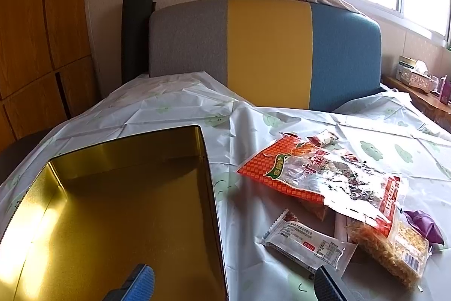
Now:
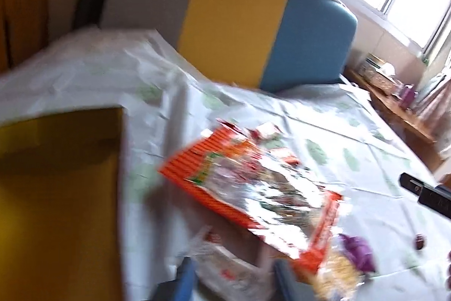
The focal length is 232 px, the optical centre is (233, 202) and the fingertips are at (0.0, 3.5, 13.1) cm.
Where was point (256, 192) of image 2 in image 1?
[325, 179]
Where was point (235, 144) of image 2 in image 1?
[299, 147]
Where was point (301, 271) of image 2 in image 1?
[373, 235]
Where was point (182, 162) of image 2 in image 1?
[256, 164]
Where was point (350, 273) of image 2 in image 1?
[419, 241]
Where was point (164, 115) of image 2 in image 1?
[233, 134]
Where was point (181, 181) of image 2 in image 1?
[259, 177]
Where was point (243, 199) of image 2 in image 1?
[315, 184]
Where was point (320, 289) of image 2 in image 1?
[394, 252]
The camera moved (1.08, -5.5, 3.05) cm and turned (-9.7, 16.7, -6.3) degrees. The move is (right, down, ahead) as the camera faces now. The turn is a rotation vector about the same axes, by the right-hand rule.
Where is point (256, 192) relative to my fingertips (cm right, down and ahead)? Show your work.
In image 1: (325, 179)
Lens distortion: small
Corrected for the turn = (325, 179) rotated by (9.7, -16.7, 6.3) degrees = (258, 147)
Disparity in y = 147 − 192 = -45 px
Pixels from centre = 147 − 202 = -55 px
Depth = (focal length × move down − pixels from centre × move ahead) ÷ disparity = (232 × (-5.5) − (-55) × 3.05) ÷ (-45) = (-1276 − (-167.75)) ÷ (-45) = -1108.25 ÷ (-45) = 24.6 cm
Right of the camera = (x − centre x) × depth ÷ focal length = (256 − 233) × 24.6 ÷ 232 = 2.4 cm
Down from the camera = (y − centre y) × depth ÷ focal length = (192 − 202) × 24.6 ÷ 232 = -1.1 cm
Offset = (right, down, depth) − fingertips = (2.4, -1.1, 24.6) − (0.0, 3.5, 13.1) = (2.4, -4.6, 11.5) cm
Between the fingers? no
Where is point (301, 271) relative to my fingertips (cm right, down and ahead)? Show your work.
In image 1: (373, 235)
Lens distortion: significant, but it mostly cancels in the depth
Corrected for the turn = (373, 235) rotated by (9.7, -16.7, 6.3) degrees = (290, 204)
Disparity in y = 204 − 271 = -67 px
Pixels from centre = 204 − 202 = 2 px
Depth = (focal length × move down − pixels from centre × move ahead) ÷ disparity = (232 × (-5.5) − 2 × 3.05) ÷ (-67) = (-1276 − 6.1) ÷ (-67) = -1282.1 ÷ (-67) = 19.1 cm
Right of the camera ≈ 6.0 cm
Down from the camera ≈ 6.1 cm
Offset = (right, down, depth) − fingertips = (6.0, 6.1, 19.1) − (0.0, 3.5, 13.1) = (6.0, 2.6, 6.0) cm
Between the fingers? no
